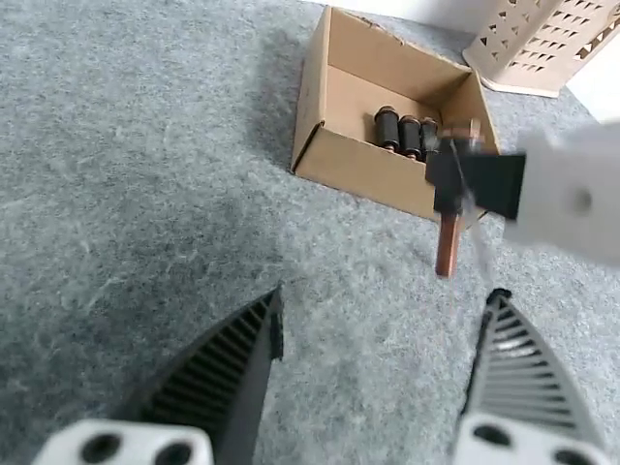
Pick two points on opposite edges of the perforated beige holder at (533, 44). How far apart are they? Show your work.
Physical span ≈ 15.5 cm
Edge pixels: (466, 48), (601, 48)
Apparent span = 601 − 466 = 135 px
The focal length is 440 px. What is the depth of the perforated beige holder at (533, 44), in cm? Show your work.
Distance from the camera = focal length × physical span / apparent span = 440 × 15.5 / 135 = 50.5 cm
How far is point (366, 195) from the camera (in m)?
0.320
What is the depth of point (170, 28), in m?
0.345
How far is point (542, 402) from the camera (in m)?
0.084
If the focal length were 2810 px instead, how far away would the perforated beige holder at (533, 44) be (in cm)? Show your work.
Distance from the camera = focal length × physical span / apparent span = 2810 × 15.5 / 135 = 322.6 cm
